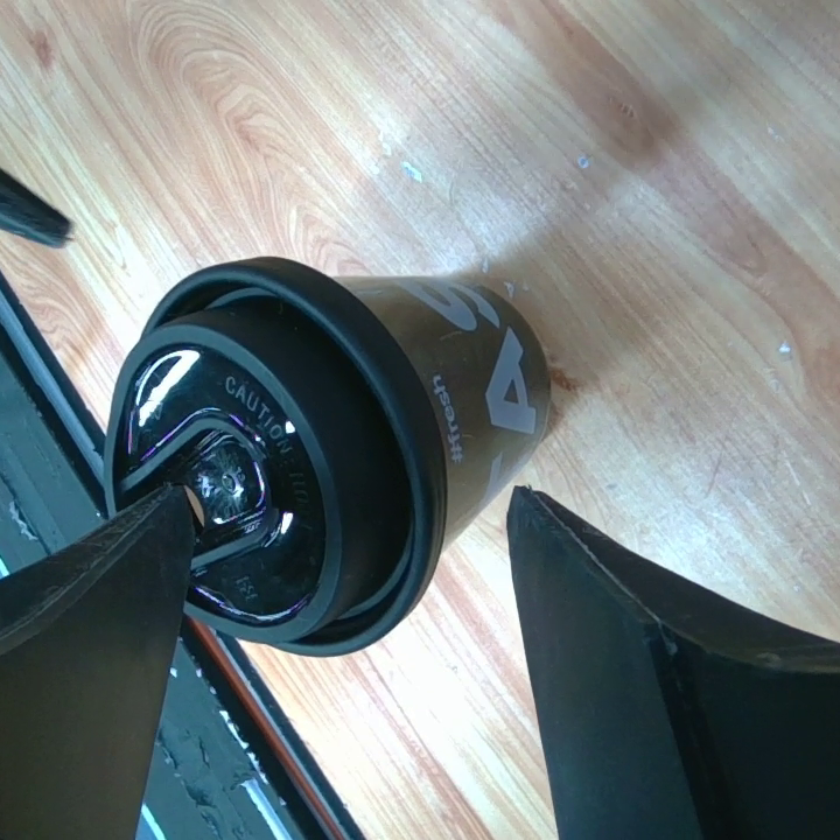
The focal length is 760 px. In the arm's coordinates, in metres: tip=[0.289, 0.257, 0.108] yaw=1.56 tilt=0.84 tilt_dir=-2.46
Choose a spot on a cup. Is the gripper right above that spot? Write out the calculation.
Cup: at (336, 400)
Where the gripper would land: (346, 503)
Gap right in the image: about 0.001 m
Gap up in the image: about 0.022 m
Image right, in the arm's axes = (cos(yaw), sin(yaw)) = (cos(1.56), sin(1.56)) = (0.011, 1.000)
Image up, in the arm's axes = (-sin(yaw), cos(yaw)) = (-1.000, 0.011)
Move = gap right * image right + gap up * image up = 0.001 * (0.011, 1.000) + 0.022 * (-1.000, 0.011) = (-0.022, 0.001) m
Target = tip + move = (0.289, 0.257) + (-0.022, 0.001) = (0.267, 0.258) m
Distance to move = sqrt((-0.022)^2 + 0.001^2) = 0.022 m
Lined up (within 0.02 m)? 0.022 >= 0.02, so no
